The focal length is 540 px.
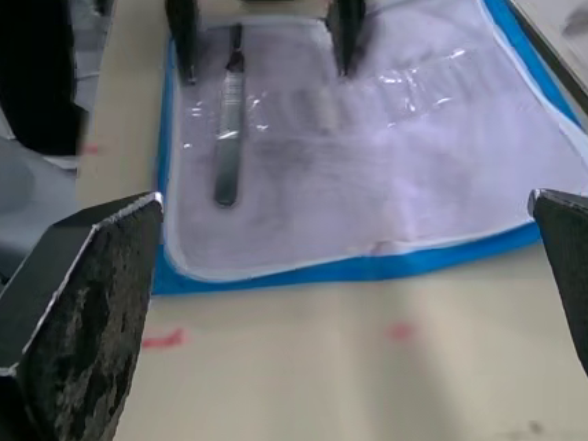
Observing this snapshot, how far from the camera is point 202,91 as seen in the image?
26.1 cm

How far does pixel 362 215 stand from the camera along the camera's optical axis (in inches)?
8.49

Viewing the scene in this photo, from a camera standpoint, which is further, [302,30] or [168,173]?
[302,30]

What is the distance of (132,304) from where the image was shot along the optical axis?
85 millimetres

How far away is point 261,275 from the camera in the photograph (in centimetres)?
20.0

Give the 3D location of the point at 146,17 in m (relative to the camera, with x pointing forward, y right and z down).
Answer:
(0.304, -0.086, -0.118)

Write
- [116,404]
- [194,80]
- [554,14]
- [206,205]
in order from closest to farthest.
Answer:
[116,404] → [206,205] → [194,80] → [554,14]

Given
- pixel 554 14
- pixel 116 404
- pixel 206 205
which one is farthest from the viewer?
pixel 554 14

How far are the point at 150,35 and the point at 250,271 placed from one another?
0.167 meters

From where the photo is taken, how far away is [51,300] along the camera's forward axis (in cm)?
6.1

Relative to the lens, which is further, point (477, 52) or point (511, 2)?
point (511, 2)

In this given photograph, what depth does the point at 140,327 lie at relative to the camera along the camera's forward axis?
0.295ft

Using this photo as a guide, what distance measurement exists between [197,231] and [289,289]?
43 mm

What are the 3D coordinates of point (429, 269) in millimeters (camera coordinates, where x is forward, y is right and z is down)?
(205, 51, 18)

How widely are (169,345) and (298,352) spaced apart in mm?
45

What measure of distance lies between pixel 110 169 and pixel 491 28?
19.4cm

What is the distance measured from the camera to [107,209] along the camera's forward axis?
0.086 m

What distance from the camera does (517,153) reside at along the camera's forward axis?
221mm

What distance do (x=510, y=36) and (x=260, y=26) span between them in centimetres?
12.9

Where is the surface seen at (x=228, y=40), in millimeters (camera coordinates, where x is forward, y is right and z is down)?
(282, -35, -96)

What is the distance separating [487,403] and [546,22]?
0.754 ft

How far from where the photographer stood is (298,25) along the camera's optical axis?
0.944 feet

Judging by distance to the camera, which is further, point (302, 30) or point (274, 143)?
point (302, 30)
